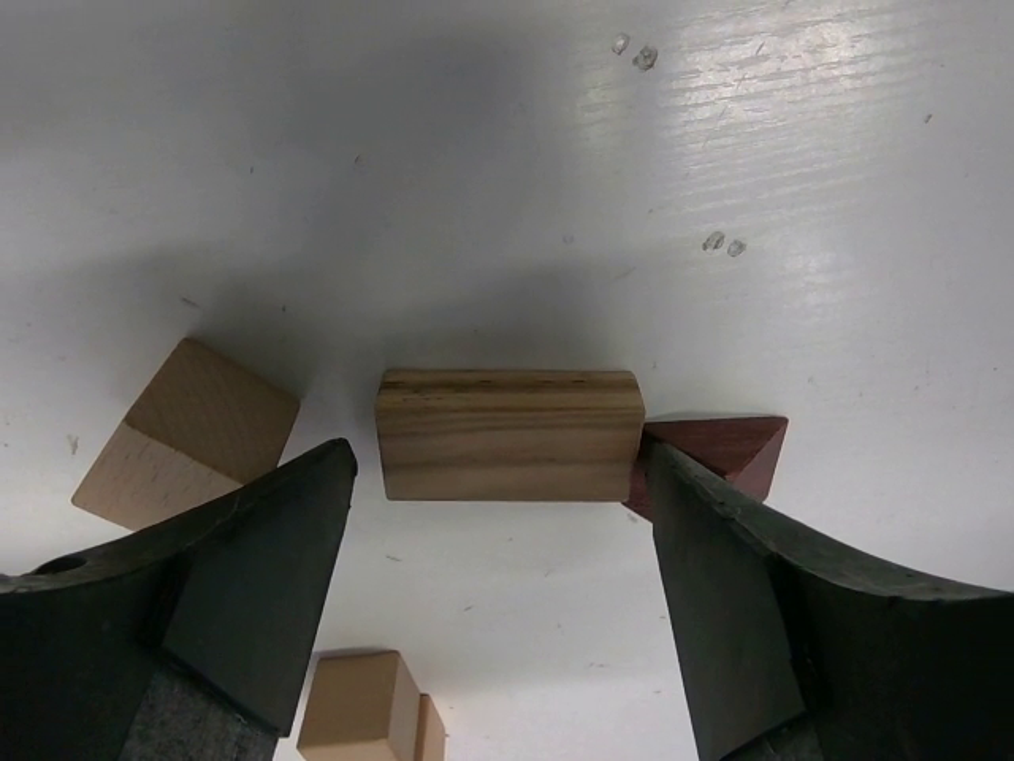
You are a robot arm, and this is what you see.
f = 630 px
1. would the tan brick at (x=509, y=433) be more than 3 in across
nope
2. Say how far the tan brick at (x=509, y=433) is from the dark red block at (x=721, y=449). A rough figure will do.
2 in
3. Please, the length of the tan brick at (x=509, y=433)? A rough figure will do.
2 in
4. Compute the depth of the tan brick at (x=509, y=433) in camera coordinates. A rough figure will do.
6 in
